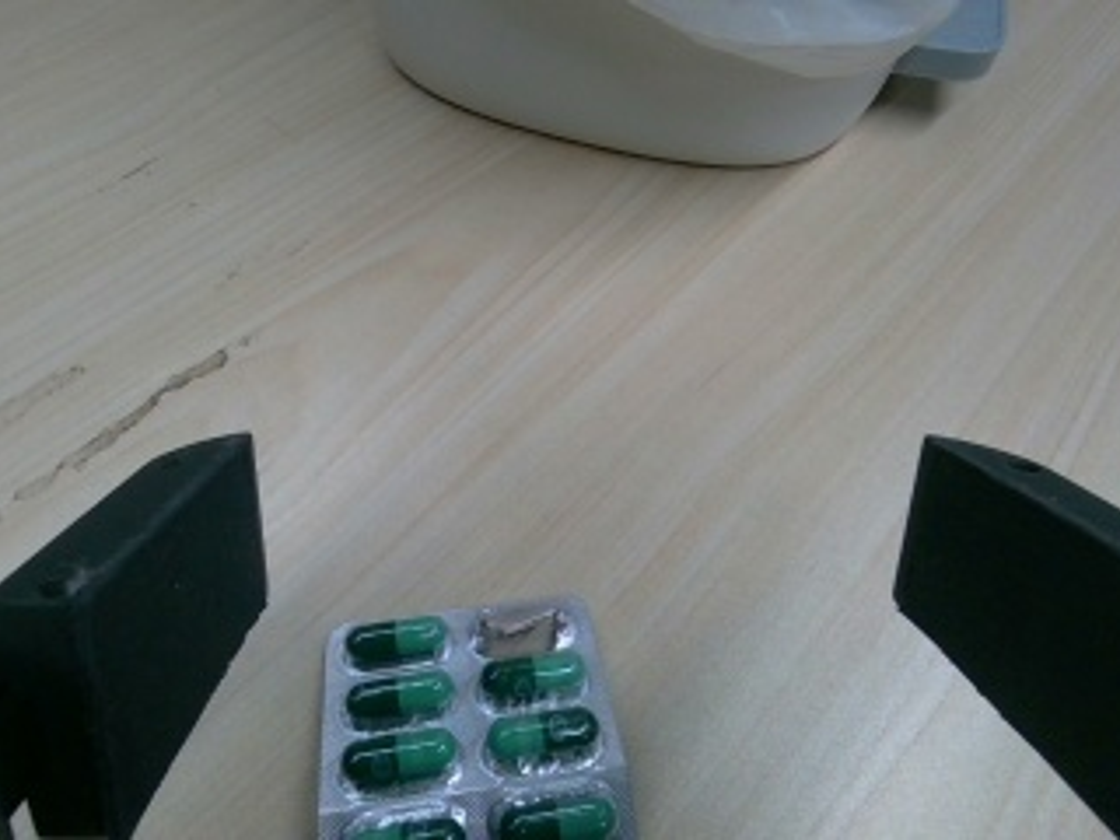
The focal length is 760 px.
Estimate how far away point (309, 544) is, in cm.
17.7
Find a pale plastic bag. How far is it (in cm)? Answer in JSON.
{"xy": [820, 40], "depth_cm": 18.3}
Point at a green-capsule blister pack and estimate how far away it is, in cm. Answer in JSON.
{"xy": [470, 747], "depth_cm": 14.6}
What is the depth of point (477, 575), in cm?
17.5
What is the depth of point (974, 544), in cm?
7.3
